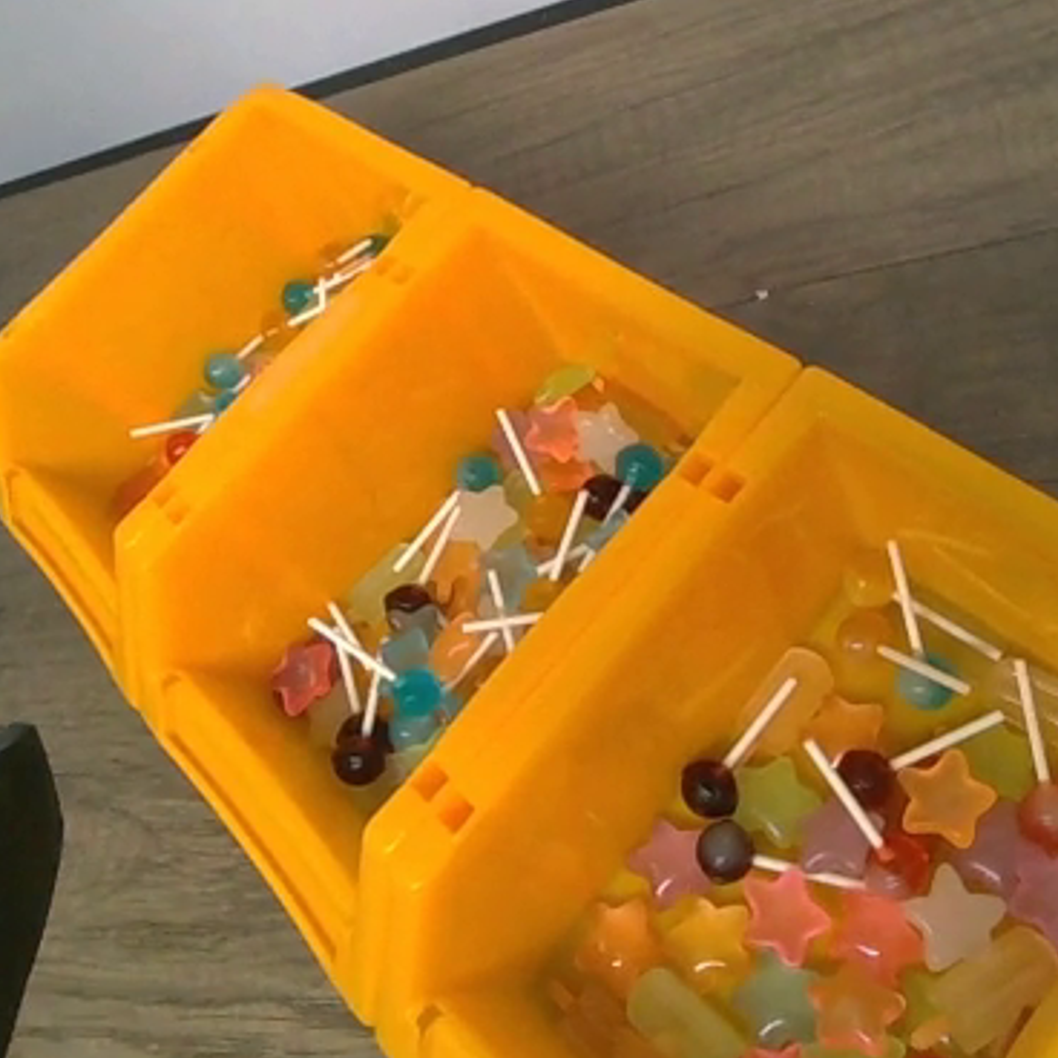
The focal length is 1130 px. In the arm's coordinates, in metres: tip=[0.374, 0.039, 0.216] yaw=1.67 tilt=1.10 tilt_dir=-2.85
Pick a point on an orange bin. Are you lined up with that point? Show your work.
Orange bin: pixel (435, 904)
Spot straight below the gripper: (884, 1034)
Offset right in the image ≈ -0.078 m
Offset up in the image ≈ 0.020 m
Image right, in the arm's axes = (cos(yaw), sin(yaw)) = (cos(1.67), sin(1.67)) = (-0.099, 0.995)
Image up, in the arm's axes = (-sin(yaw), cos(yaw)) = (-0.995, -0.099)
Move = offset right · image right + offset up · image up = -0.078 · (-0.099, 0.995) + 0.020 · (-0.995, -0.099) = (-0.012, -0.080) m
New position = tip + move = (0.374, 0.039) + (-0.012, -0.080) = (0.362, -0.041) m
Distance to move = √((-0.012)² + (-0.080)²) = 0.081 m
Lined up (within 0.02 m)? 0.081 ≥ 0.02, so no
